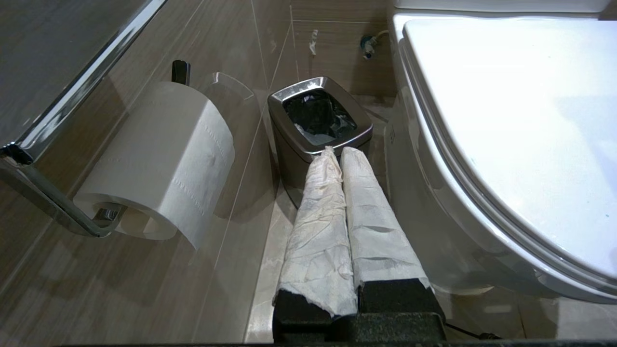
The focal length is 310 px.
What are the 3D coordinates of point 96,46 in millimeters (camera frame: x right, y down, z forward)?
(-79, -49, 115)

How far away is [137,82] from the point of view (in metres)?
0.28

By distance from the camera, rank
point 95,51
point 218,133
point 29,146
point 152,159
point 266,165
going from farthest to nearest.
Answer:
point 266,165 > point 218,133 > point 152,159 > point 95,51 > point 29,146

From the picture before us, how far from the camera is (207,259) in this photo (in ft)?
1.49

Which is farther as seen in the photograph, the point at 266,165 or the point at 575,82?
the point at 266,165

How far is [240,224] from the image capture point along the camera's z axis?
1.922 feet

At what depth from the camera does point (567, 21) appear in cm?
58.3

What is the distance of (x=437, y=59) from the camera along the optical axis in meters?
0.51

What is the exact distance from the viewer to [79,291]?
235mm

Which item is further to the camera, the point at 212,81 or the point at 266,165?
the point at 266,165

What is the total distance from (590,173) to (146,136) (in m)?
0.47

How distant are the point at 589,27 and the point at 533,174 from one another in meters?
0.40

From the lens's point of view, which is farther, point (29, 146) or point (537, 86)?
point (537, 86)

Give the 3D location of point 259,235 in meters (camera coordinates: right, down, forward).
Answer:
(-0.111, 0.132, 0.716)

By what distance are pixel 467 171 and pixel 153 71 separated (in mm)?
372

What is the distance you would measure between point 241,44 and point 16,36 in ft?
1.47

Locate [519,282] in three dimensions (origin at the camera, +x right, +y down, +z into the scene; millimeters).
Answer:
(268, 131, 386)

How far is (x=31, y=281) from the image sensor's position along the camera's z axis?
19.7cm

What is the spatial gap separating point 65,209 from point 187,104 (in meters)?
0.11

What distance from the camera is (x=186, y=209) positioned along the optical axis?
0.21 metres

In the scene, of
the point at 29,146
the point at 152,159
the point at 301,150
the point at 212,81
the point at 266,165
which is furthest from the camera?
the point at 266,165

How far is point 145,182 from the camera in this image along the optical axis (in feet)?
0.61

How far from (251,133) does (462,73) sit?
0.39m
